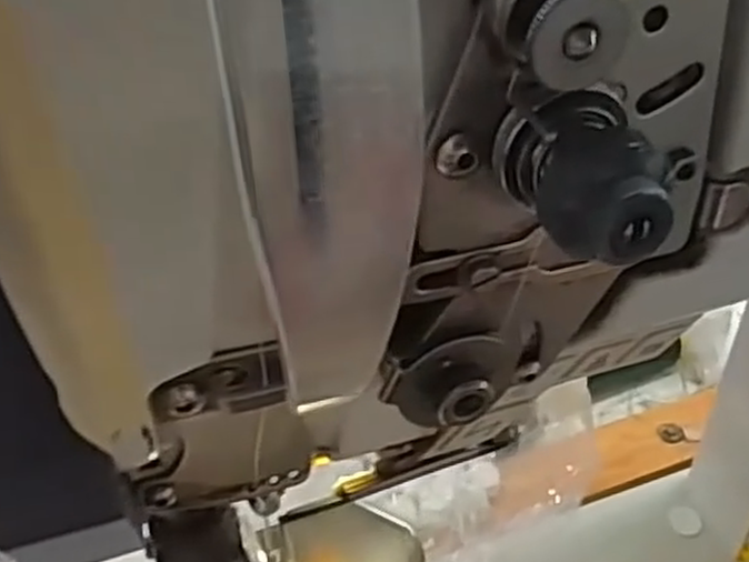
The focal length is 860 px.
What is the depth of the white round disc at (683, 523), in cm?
52.5
